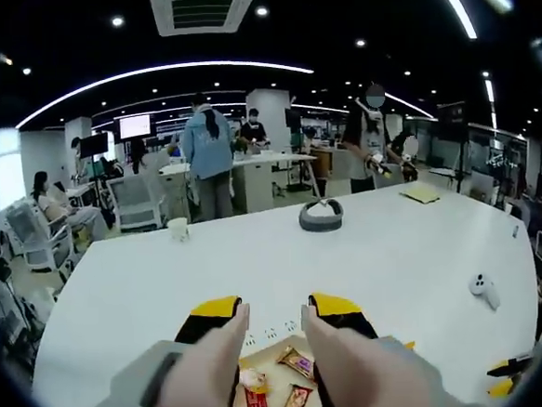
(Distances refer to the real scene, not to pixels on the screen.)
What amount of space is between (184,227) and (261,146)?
333.1 cm

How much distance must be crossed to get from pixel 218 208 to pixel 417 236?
189.6 centimetres

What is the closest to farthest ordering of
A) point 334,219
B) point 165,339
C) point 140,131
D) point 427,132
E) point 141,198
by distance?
point 165,339 → point 334,219 → point 141,198 → point 140,131 → point 427,132

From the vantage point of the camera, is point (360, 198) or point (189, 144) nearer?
point (360, 198)

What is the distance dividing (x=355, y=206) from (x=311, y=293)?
625mm

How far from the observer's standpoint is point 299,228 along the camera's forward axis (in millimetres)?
727

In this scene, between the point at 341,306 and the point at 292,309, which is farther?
the point at 292,309

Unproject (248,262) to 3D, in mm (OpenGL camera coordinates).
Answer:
(-63, -166, -536)

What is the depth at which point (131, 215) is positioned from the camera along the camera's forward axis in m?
1.50

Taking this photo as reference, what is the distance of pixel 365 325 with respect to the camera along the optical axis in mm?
61

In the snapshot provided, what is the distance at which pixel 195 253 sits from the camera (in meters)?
0.58

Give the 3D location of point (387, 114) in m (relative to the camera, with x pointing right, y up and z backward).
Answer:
(3.635, 2.788, -4.919)

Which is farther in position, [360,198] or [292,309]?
[360,198]

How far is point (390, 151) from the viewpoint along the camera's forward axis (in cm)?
131.8

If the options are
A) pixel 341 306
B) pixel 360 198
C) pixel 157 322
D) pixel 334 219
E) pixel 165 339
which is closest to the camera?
pixel 341 306

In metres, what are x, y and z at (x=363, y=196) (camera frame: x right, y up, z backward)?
(0.539, 0.041, -1.052)

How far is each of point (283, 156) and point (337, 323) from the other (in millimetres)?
3239

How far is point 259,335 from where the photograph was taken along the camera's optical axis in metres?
0.30

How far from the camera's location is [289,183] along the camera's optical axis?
13.884 feet

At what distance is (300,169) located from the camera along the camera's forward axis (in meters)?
4.03

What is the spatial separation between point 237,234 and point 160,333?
0.45 m

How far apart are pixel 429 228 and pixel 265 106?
5.38m

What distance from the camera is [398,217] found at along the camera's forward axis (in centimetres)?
75.3
